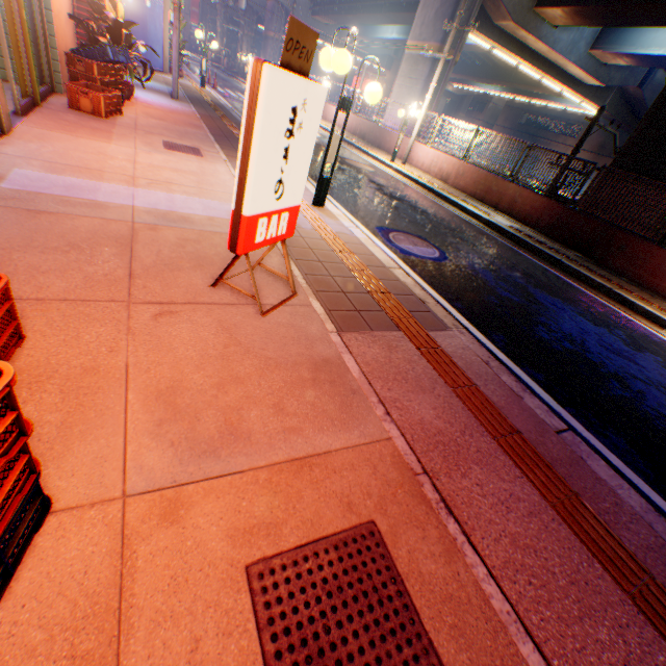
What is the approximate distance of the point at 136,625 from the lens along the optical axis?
3.82 ft

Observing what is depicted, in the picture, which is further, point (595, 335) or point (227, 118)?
point (227, 118)

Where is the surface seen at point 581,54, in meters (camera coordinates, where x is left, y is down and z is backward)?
(-14.29, -16.03, -19.17)

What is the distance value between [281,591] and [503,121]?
7486 cm

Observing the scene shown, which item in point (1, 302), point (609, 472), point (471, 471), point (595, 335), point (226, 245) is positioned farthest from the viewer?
point (595, 335)

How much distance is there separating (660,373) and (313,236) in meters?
5.59

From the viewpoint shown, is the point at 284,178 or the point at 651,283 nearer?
the point at 284,178

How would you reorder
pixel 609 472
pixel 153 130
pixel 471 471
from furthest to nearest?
pixel 153 130
pixel 609 472
pixel 471 471

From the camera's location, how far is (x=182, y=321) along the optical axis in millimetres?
2492

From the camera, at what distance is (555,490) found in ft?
7.32

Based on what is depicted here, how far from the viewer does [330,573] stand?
4.80ft

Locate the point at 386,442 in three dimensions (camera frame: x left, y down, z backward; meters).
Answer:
(-0.34, 0.71, -2.14)

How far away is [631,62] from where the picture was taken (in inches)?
732

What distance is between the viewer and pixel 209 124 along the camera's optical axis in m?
9.37

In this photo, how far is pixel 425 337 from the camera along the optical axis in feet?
10.9

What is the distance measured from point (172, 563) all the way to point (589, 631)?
76.7 inches

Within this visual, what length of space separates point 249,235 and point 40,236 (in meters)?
1.88

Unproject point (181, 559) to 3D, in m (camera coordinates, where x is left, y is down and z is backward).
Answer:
(0.61, 0.92, -1.35)

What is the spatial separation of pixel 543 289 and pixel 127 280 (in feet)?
23.7

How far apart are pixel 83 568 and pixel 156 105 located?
11.5 meters

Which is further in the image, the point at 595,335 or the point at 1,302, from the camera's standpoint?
the point at 595,335

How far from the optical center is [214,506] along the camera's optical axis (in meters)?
1.54

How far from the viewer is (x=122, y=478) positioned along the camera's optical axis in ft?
4.99
